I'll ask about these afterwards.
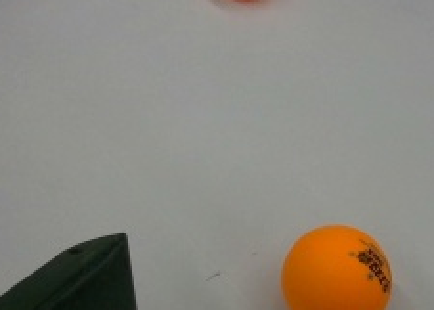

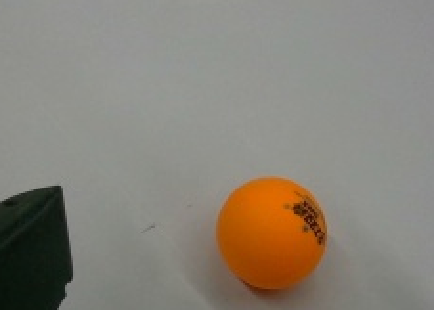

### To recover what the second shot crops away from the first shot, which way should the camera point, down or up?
up

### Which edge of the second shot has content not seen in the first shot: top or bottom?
bottom

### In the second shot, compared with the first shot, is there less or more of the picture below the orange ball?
more

